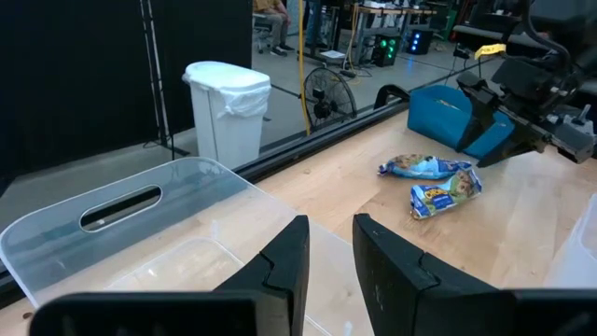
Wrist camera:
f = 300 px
- lens-to-spot at pixel x=77, y=261 distance: 23cm
- the spot at pixel x=42, y=79 camera range: 148cm
- depth to the spot at pixel x=53, y=84: 153cm
- the spot at pixel x=397, y=141 distance to camera: 53cm
- Euclidean distance the spot at pixel x=397, y=141 to the spot at pixel x=77, y=261: 47cm
- est. distance the spot at pixel x=42, y=79 to the spot at pixel x=47, y=271: 176cm
